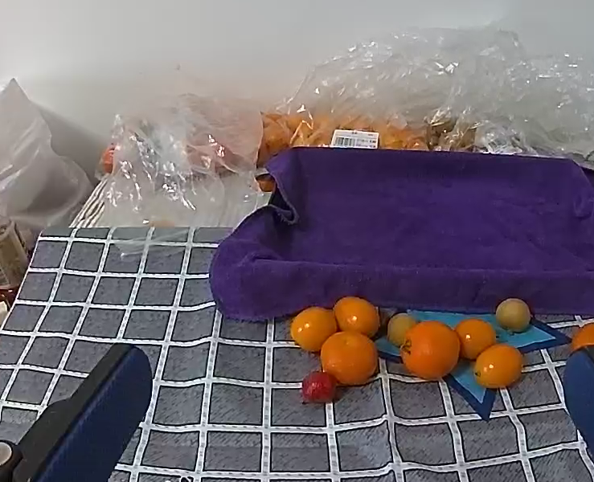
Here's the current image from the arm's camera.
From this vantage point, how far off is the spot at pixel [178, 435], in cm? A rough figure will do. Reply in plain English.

The distance between the lens and the spot at pixel [178, 435] is 31 centimetres.

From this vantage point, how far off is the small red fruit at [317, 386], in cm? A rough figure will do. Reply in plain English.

The distance between the lens and the small red fruit at [317, 386] is 32 centimetres.

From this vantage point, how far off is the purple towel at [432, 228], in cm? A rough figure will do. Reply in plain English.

The distance between the lens and the purple towel at [432, 228] is 47 centimetres.

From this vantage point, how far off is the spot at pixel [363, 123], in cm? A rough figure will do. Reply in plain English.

The distance between the lens and the spot at pixel [363, 123] is 59 centimetres.

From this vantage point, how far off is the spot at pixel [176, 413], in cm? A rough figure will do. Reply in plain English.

The distance between the lens and the spot at pixel [176, 413] is 33 centimetres.

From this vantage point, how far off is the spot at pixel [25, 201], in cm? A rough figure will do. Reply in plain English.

The distance between the lens and the spot at pixel [25, 201] is 60 centimetres.

